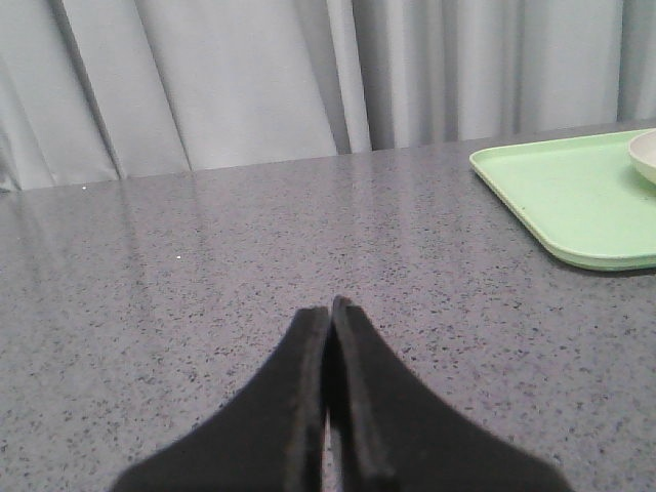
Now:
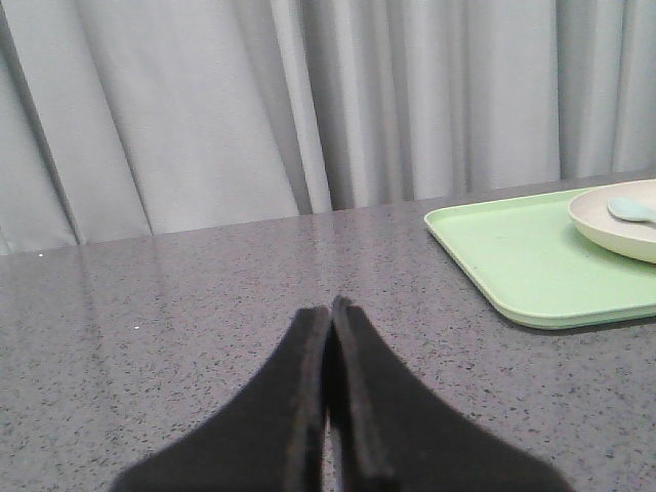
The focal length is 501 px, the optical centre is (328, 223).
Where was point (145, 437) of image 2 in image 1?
[189, 359]
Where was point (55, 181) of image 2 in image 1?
[96, 115]
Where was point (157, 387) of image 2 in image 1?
[200, 313]
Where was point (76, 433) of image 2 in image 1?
[123, 352]
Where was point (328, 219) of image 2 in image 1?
[367, 159]
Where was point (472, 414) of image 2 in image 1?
[518, 351]
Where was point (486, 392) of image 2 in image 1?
[534, 330]
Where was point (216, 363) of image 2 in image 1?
[257, 293]
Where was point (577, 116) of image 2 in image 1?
[641, 51]
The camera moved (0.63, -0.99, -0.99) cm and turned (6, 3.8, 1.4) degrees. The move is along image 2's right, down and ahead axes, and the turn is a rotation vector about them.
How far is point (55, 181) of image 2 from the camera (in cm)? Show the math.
Match in image 1: (96, 115)
Lens distortion: small
With the camera's turn undone = (96, 115) rotated by (-6, -3.8, -1.4) degrees = (57, 172)
Disparity in y = 172 - 181 = -9 px, too small to triangulate
Depth by eye ≈ 64.3 cm
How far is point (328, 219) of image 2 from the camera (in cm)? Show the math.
Match in image 1: (367, 159)
Lens distortion: small
With the camera's turn undone = (367, 159) rotated by (-6, -3.8, -1.4) degrees = (333, 211)
Disparity in y = 211 - 219 = -8 px, too small to triangulate
Depth by eye ≈ 62.6 cm
